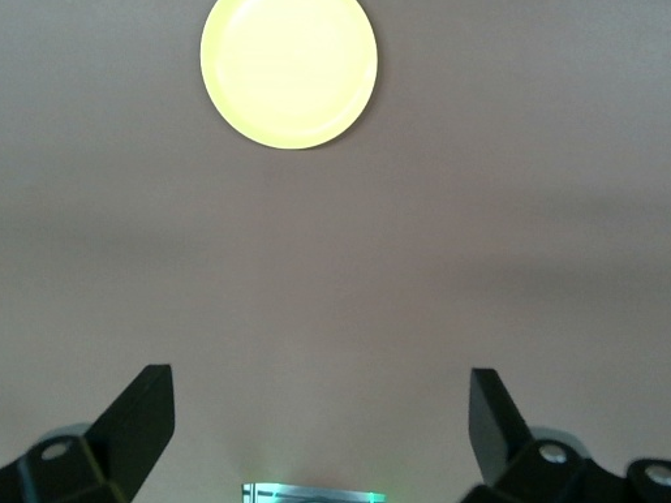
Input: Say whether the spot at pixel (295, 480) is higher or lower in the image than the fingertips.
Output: The spot at pixel (295, 480) is lower in the image.
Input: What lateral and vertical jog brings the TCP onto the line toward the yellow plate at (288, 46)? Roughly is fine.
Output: Move the gripper 6 cm left and 18 cm up.
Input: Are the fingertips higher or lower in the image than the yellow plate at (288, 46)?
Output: The fingertips are lower in the image.
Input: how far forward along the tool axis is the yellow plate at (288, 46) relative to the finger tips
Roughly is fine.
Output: 40 cm forward.
